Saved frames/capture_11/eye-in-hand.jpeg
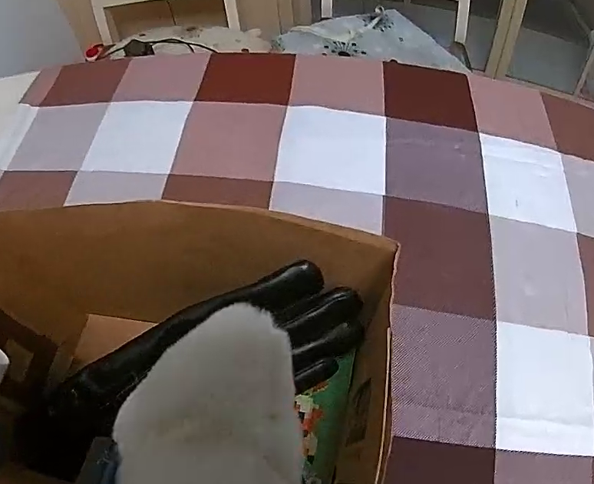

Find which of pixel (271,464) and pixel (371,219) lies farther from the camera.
pixel (371,219)

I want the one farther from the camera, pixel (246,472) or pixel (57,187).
pixel (57,187)

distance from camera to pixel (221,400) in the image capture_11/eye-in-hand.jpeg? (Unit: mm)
104 mm

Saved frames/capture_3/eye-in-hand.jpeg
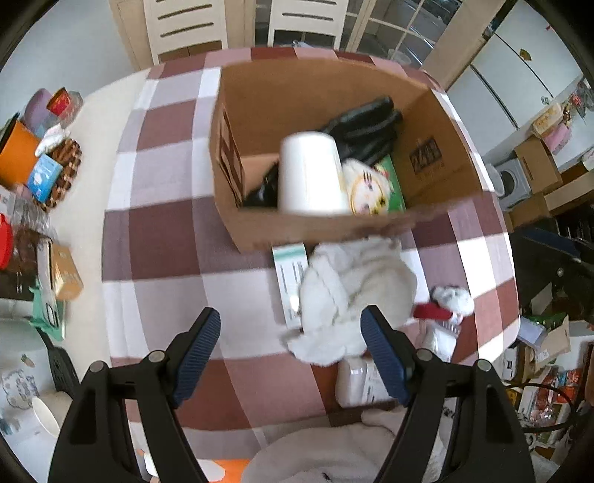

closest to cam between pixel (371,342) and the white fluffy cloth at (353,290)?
pixel (371,342)

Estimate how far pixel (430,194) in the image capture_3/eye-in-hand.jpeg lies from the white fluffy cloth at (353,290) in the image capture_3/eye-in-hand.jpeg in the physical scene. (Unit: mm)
135 mm

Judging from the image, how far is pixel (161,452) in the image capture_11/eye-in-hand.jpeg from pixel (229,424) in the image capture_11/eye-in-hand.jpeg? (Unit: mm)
16 mm

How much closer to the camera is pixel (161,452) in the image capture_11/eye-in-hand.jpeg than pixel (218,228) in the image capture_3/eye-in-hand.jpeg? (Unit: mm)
151 mm

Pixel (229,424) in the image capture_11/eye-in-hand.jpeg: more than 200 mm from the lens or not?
no

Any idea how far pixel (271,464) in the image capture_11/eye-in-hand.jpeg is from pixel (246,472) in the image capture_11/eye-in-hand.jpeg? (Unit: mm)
7 mm

